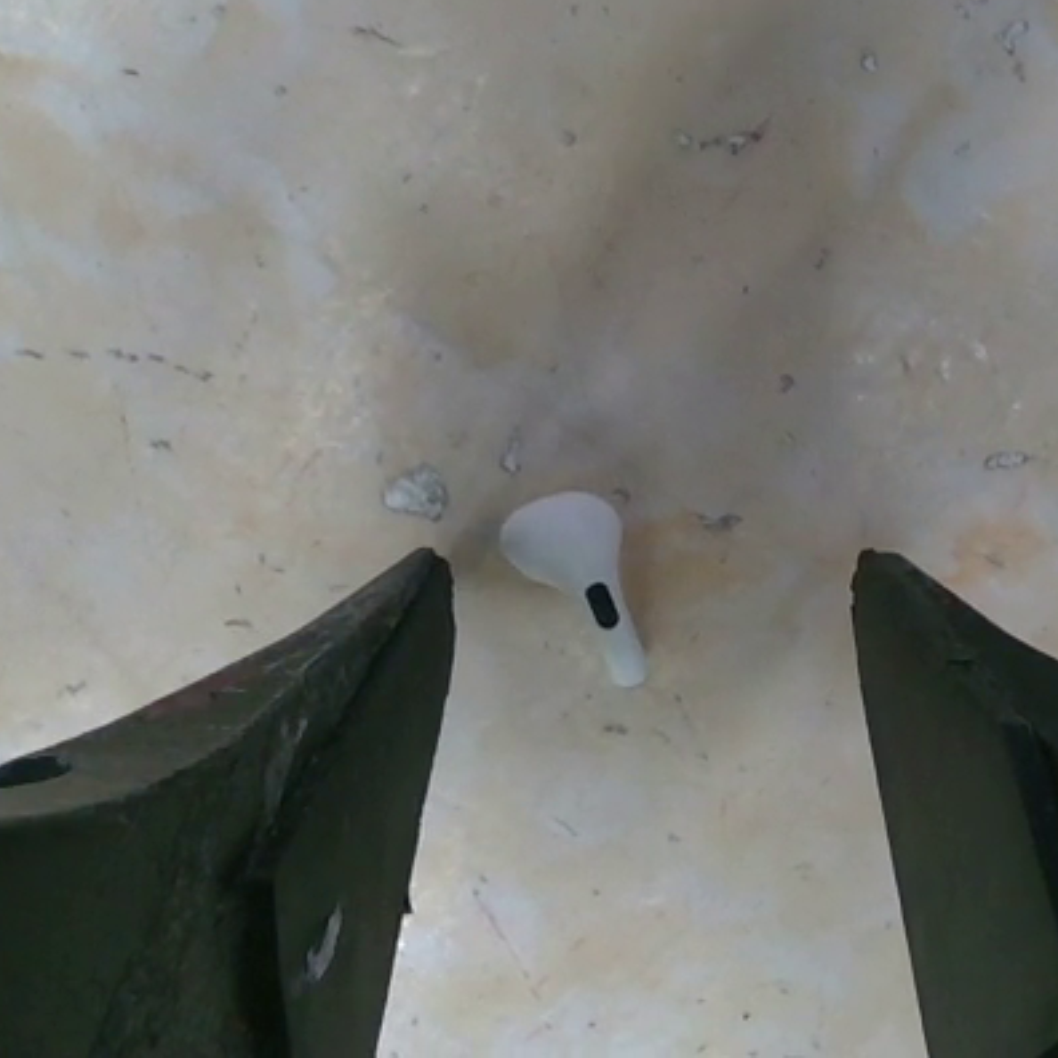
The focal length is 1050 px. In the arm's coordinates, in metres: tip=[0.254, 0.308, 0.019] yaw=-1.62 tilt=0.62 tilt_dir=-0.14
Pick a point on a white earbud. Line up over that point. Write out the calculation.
White earbud: pixel (575, 570)
Going straight down, the gripper lands at: (658, 553)
Gap right in the image: about -0.013 m
Gap up in the image: about -0.003 m
Image right, in the arm's axes = (cos(yaw), sin(yaw)) = (cos(-1.62), sin(-1.62)) = (-0.049, -0.999)
Image up, in the arm's axes = (-sin(yaw), cos(yaw)) = (0.999, -0.049)
Move = gap right * image right + gap up * image up = -0.013 * (-0.049, -0.999) + (-0.003) * (0.999, -0.049) = (-0.002, 0.013) m
New position = tip + move = (0.254, 0.308) + (-0.002, 0.013) = (0.252, 0.321) m
Length of the move = sqrt((-0.002)^2 + 0.013^2) = 0.013 m
Lined up before moving (within 0.02 m)? 0.013 < 0.02, so yes
